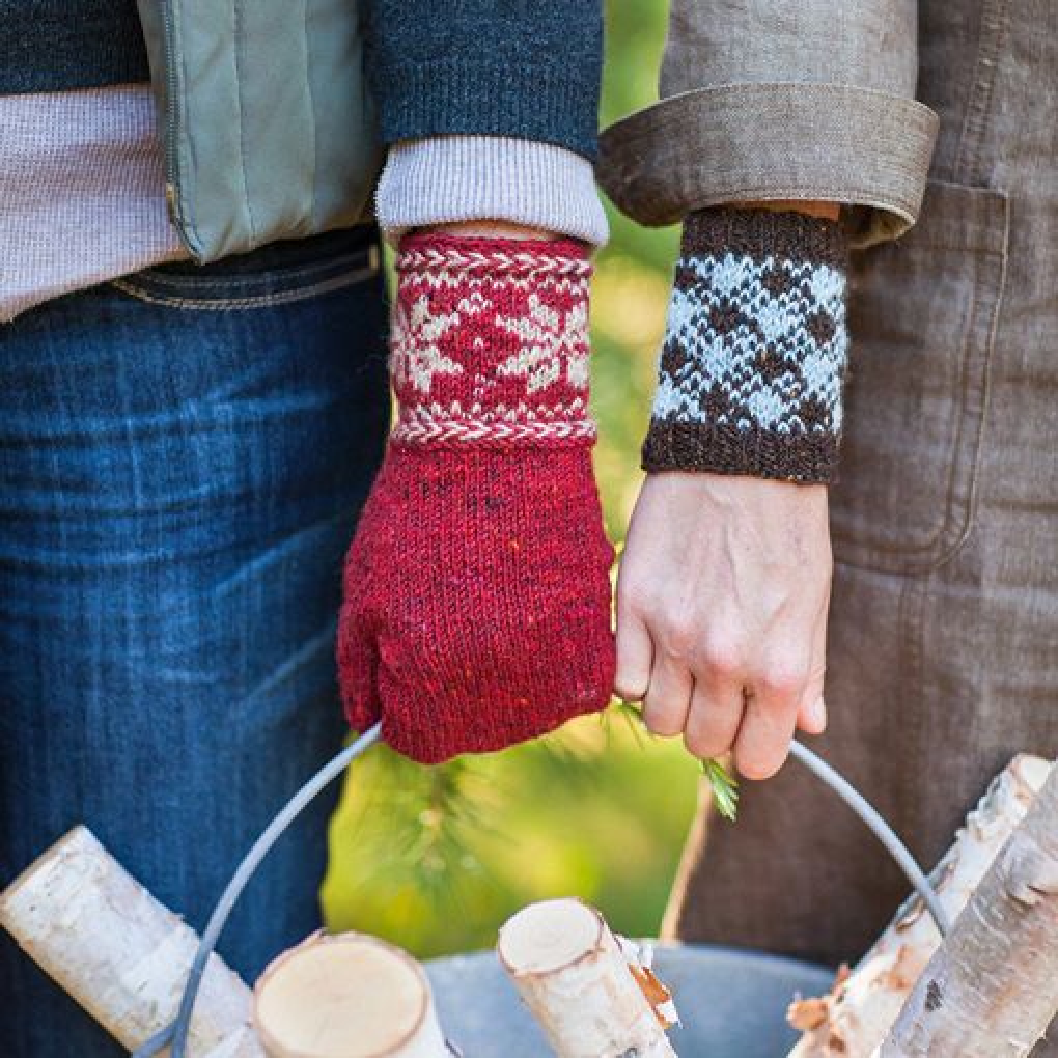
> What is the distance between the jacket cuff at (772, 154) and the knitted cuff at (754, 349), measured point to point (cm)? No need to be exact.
About 8 centimetres
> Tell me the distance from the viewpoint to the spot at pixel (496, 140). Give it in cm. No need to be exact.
About 79 centimetres
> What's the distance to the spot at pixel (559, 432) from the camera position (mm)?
About 800 millimetres
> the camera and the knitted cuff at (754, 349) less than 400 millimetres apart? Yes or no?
No
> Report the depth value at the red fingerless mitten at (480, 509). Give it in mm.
About 793 millimetres
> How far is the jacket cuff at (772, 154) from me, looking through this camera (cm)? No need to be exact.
About 81 centimetres
